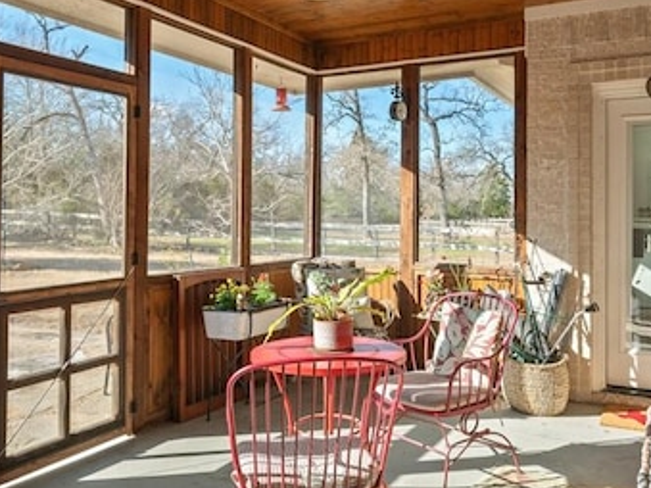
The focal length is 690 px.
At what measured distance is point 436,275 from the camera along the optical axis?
549 centimetres

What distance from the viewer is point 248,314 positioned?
4.41 m

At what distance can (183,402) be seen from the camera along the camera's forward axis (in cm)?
449

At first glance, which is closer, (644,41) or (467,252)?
(644,41)

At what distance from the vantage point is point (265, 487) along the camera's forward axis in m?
2.26

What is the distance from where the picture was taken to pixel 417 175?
570cm

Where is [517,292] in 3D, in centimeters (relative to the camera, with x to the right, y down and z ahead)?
(143, 36, 512)

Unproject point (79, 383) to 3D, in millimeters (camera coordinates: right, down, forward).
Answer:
(-1360, 767, 3856)

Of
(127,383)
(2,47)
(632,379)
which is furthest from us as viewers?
(632,379)

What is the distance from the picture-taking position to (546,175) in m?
4.97

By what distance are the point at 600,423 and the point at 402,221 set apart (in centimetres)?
219

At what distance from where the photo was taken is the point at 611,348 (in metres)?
4.95

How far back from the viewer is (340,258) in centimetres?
598

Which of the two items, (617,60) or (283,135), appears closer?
(617,60)

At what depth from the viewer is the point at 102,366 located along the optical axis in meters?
3.99

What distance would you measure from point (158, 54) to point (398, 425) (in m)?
2.86

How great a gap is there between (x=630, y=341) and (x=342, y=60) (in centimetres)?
324

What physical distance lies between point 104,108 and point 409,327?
2.97 metres

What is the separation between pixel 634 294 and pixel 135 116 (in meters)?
3.60

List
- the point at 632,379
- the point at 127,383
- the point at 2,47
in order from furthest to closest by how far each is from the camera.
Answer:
the point at 632,379 → the point at 127,383 → the point at 2,47

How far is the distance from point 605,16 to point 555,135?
884 mm

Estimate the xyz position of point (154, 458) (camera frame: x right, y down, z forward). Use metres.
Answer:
(-0.94, 1.17, 3.84)

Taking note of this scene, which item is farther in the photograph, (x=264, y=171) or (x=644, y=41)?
(x=264, y=171)
